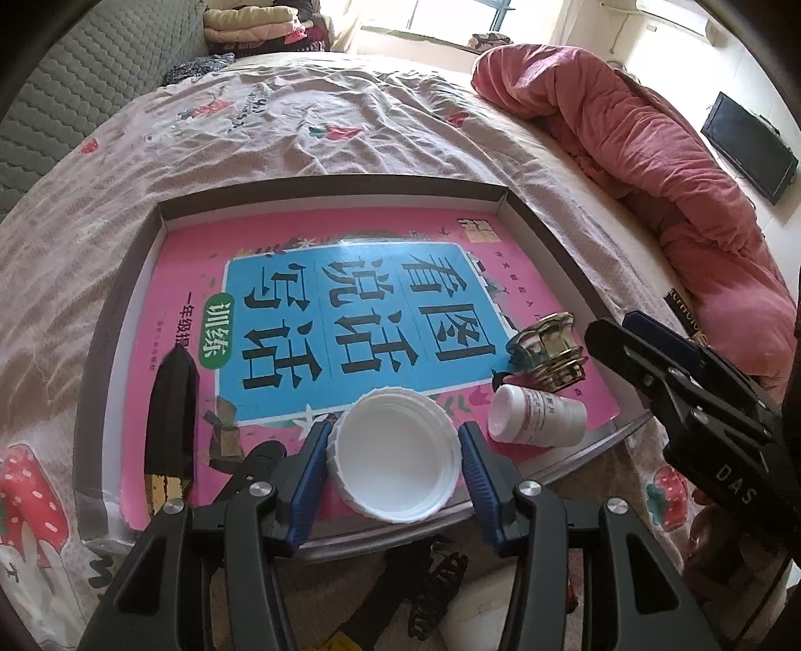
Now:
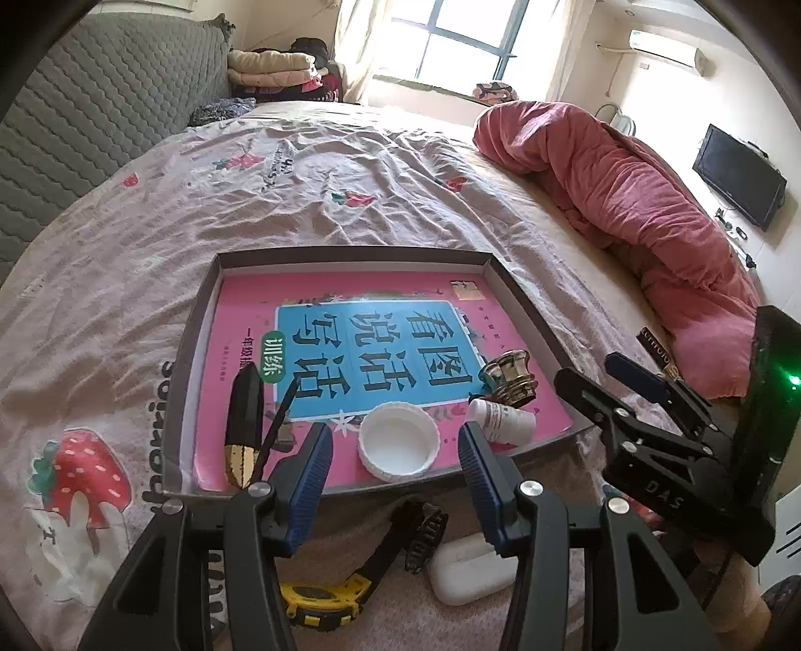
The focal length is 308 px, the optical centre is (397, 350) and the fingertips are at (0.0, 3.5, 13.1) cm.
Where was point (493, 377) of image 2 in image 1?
[530, 353]
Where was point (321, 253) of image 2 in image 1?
[287, 186]
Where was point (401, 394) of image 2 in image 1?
[396, 377]
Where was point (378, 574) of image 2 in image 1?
[371, 639]
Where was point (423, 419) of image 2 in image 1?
[431, 414]
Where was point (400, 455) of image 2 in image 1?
[396, 476]
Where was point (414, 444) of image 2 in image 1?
[418, 456]
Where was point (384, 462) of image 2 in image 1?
[371, 488]
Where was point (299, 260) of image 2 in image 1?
[259, 199]
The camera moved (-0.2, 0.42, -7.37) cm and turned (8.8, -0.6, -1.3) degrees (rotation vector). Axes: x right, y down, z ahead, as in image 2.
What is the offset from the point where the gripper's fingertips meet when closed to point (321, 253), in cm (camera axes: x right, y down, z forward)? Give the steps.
In image 1: (287, 186)
Lens distortion: too large to triangulate
Depth ≈ 28.5 cm
Right of the camera ≈ -7.5 cm
Down from the camera ≈ -9.6 cm
Offset = (right, down, depth) - fingertips = (-7.5, -9.6, 28.5) - (0.0, 3.5, 13.1) = (-7.5, -13.1, 15.4) cm
Would closing now pinch that exact spot? no
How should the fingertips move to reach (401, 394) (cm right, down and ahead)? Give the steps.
In image 1: (396, 377)
Lens distortion: small
Corrected for the turn = (396, 377) rotated by (-8.8, 0.6, 1.3) degrees = (398, 426)
Disparity in y = 426 - 394 = 32 px
Pixels from centre = 426 - 350 = 76 px
Depth = (focal length * move down - pixels from centre * move ahead) / disparity = (308 * 0.42 - 76 * (-7.37)) / 32 = (129.36 - (-560.12)) / 32 = 689.48 / 32 = 21.5 cm
Right of the camera = (x - centre x) * depth / focal length = (401 - 397) * 21.5 / 308 = 0.3 cm
Down from the camera = (y - centre y) * depth / focal length = (394 - 350) * 21.5 / 308 = 3.1 cm
Offset = (right, down, depth) - fingertips = (0.3, 3.1, 21.5) - (0.0, 3.5, 13.1) = (0.3, -0.4, 8.4) cm
Would closing now pinch that exact spot? no
